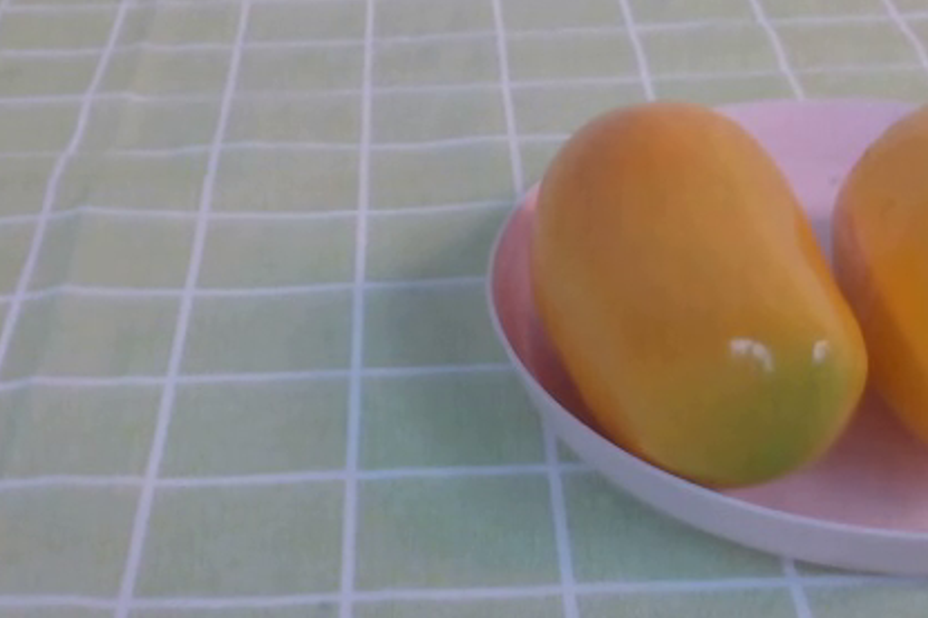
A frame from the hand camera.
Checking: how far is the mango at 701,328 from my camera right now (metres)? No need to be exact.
0.27
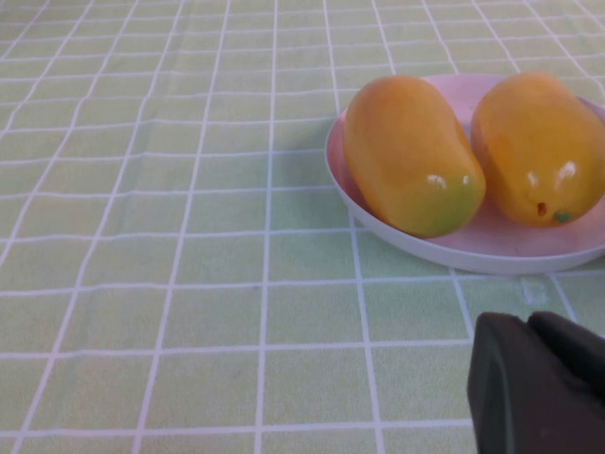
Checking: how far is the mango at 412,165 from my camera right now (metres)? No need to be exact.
0.27
